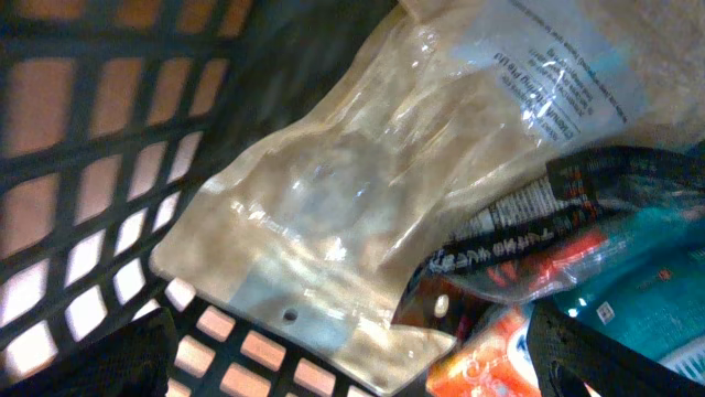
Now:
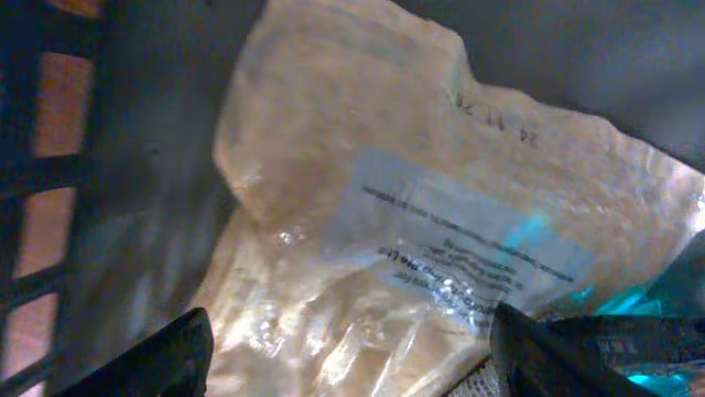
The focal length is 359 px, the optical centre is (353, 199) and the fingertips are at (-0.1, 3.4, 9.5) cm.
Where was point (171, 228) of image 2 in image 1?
[311, 34]
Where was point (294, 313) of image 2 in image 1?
[407, 107]
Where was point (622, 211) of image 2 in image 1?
[684, 72]
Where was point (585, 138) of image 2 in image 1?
[677, 4]
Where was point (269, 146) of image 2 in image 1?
out of view
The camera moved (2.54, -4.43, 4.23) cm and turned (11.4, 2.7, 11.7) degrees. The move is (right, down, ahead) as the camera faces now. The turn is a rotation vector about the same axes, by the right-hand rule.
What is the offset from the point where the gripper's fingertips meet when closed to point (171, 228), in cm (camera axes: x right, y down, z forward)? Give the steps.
In image 1: (311, 34)
Lens distortion: small
Without the rotation = (311, 34) rotated by (-11.4, -2.7, -11.7) degrees = (273, 125)
Parallax in y = 125 - 228 = -103 px
Pixels from centre = 125 - 199 = -74 px
Depth = (focal length · move down - pixels from centre · move ahead) / parallax = (359 · (-4.43) - (-74) · 4.23) / (-103) = (-1590.37 - (-313.02)) / (-103) = -1277.35 / (-103) = 12.4 cm
Right of the camera = (x - centre x) · depth / focal length = (171 - 353) · 12.4 / 359 = -6.3 cm
Down from the camera = (y - centre y) · depth / focal length = (228 - 199) · 12.4 / 359 = 1.0 cm
From the fingertips = (right, down, depth) - fingertips = (-6.3, 1.0, 12.4) - (-0.1, 3.4, 9.5) = (-6.2, -2.4, 2.9) cm
Between the fingers? no
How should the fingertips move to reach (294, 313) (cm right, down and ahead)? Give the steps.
In image 1: (407, 107)
Lens distortion: small
Without the rotation = (407, 107) rotated by (-11.4, -2.7, -11.7) degrees = (377, 173)
Parallax in y = 173 - 313 = -140 px
Pixels from centre = 173 - 199 = -26 px
Depth = (focal length · move down - pixels from centre · move ahead) / parallax = (359 · (-4.43) - (-26) · 4.23) / (-140) = (-1590.37 - (-109.98)) / (-140) = -1480.39 / (-140) = 10.6 cm
Right of the camera = (x - centre x) · depth / focal length = (294 - 353) · 10.6 / 359 = -1.7 cm
Down from the camera = (y - centre y) · depth / focal length = (313 - 199) · 10.6 / 359 = 3.4 cm
From the fingertips = (right, down, depth) - fingertips = (-1.7, 3.4, 10.6) - (-0.1, 3.4, 9.5) = (-1.6, 0.0, 1.1) cm
Between the fingers? maybe
